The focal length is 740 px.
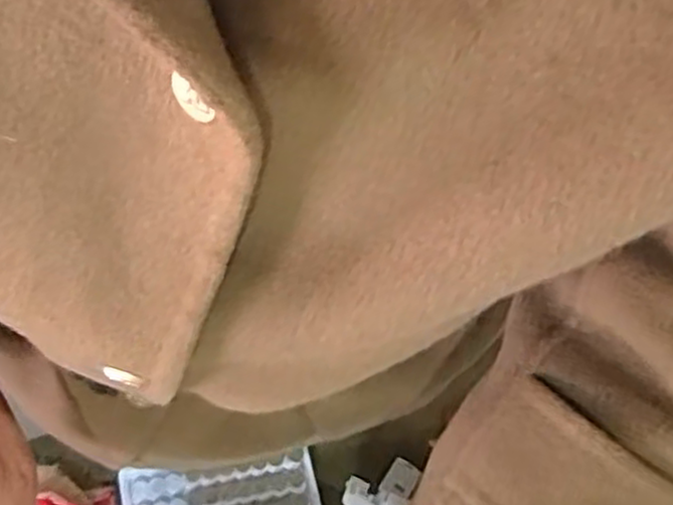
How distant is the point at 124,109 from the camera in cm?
17.1

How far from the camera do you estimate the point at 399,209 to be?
0.195 meters

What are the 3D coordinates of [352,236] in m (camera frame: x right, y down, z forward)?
(0.003, -0.004, 0.201)

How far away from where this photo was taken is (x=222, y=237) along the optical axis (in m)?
0.187

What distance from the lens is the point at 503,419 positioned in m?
0.302

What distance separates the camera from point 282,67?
157 millimetres

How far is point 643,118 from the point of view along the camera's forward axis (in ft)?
0.568

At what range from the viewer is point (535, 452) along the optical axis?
290mm

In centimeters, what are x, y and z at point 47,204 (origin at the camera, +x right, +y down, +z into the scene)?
(-7.6, -1.3, 18.5)

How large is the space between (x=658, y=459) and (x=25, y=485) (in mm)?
240

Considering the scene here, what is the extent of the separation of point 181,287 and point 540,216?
0.091 m

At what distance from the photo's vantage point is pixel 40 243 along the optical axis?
19.2cm

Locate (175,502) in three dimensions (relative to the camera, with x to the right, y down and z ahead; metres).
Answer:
(-0.110, 0.168, 0.490)

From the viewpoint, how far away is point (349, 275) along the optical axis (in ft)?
0.667

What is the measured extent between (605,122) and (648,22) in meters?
0.021
